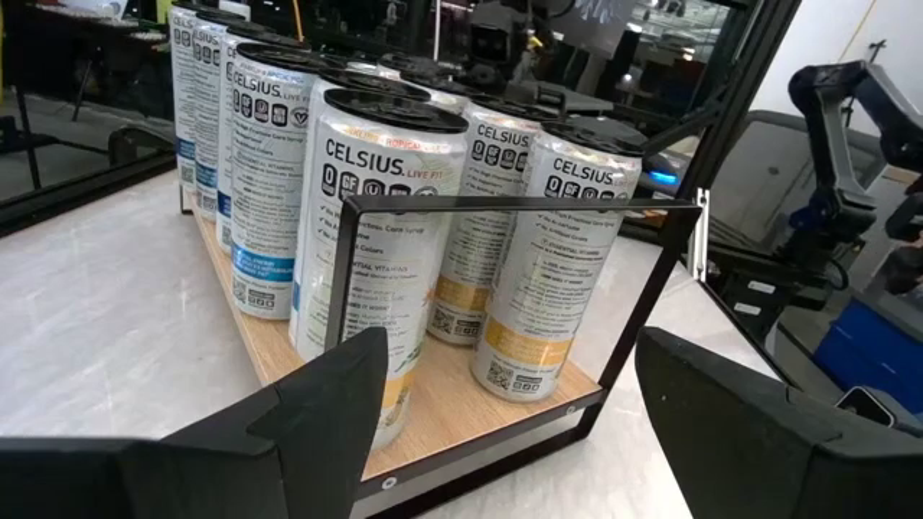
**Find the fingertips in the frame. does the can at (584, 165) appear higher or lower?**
Higher

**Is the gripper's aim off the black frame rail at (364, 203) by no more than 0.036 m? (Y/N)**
N

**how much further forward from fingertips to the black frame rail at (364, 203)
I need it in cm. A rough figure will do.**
4 cm

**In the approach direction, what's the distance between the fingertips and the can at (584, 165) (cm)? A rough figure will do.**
12 cm

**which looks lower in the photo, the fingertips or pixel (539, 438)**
Pixel (539, 438)

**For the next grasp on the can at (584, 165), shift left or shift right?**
Right

